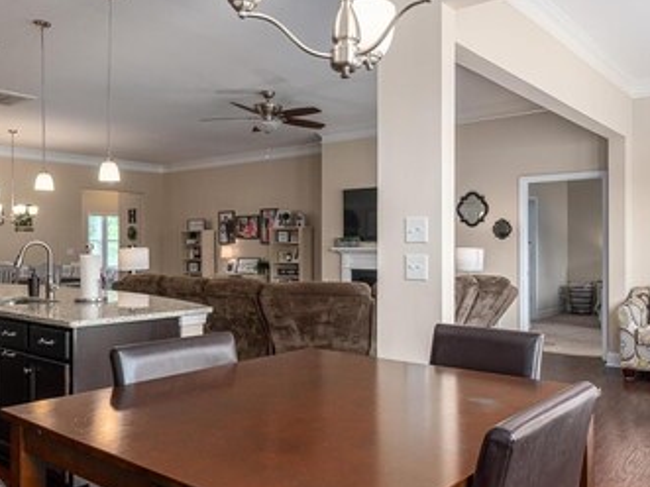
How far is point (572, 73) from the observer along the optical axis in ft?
15.5

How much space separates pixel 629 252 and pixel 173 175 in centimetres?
876

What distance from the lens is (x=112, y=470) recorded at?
1.20 metres

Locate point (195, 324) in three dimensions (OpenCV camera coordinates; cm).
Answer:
(-76, 49, 359)

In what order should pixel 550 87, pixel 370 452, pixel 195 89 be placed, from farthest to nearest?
pixel 195 89, pixel 550 87, pixel 370 452

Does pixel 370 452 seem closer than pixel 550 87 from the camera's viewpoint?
Yes

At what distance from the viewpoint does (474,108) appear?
276 inches

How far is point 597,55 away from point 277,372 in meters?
4.53

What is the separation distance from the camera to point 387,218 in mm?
2951

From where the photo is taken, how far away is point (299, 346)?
4933mm

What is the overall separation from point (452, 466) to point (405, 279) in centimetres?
184

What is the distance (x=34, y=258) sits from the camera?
10493mm

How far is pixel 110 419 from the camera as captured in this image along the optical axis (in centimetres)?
140

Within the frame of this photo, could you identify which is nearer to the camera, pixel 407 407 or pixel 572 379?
pixel 407 407

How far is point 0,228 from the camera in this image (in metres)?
10.0

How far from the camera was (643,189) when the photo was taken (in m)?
5.93

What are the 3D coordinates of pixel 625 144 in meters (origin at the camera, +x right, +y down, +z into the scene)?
(3.09, -1.01, 5.88)

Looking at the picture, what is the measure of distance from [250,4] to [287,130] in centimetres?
710

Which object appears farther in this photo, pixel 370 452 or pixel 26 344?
pixel 26 344

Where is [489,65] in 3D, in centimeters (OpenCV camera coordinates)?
(104, -111, 365)

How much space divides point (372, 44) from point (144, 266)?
11.2ft

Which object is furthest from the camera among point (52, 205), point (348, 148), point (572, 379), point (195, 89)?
point (52, 205)

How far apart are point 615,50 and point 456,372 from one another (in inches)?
168
